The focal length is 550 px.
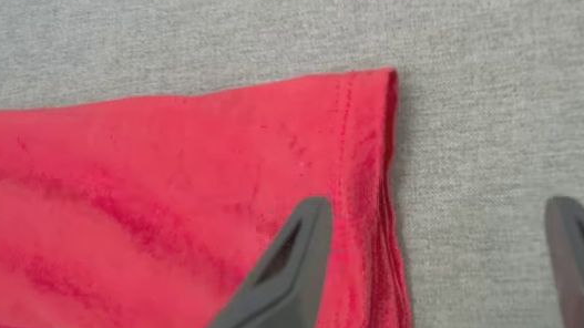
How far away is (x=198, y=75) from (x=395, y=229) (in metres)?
0.095

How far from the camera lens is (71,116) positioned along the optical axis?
235 mm

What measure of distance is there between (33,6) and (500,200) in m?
0.220

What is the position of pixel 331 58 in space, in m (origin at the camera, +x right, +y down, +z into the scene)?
(0.014, -0.036, 0.190)

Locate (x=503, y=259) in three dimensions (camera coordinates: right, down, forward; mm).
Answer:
(62, 28, 152)

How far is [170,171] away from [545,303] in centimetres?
13.3

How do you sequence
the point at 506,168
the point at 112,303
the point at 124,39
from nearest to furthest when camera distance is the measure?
the point at 506,168
the point at 112,303
the point at 124,39

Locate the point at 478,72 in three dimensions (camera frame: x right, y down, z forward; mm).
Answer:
(58, -29, 165)

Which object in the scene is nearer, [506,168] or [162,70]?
[506,168]

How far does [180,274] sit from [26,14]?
0.488 feet

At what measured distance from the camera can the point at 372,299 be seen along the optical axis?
0.542ft

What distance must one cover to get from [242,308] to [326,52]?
0.125 metres

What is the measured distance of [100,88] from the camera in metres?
0.237

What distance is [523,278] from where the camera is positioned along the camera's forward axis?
148 millimetres

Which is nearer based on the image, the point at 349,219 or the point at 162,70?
the point at 349,219

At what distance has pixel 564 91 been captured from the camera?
151 millimetres

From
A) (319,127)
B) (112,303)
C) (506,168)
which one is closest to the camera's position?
(506,168)

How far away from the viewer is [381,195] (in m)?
0.171

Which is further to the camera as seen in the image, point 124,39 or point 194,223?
point 124,39

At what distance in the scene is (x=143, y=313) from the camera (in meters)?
0.200

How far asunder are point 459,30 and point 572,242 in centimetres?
10.4

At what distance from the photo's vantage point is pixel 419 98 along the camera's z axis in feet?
0.566

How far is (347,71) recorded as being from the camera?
0.186 metres
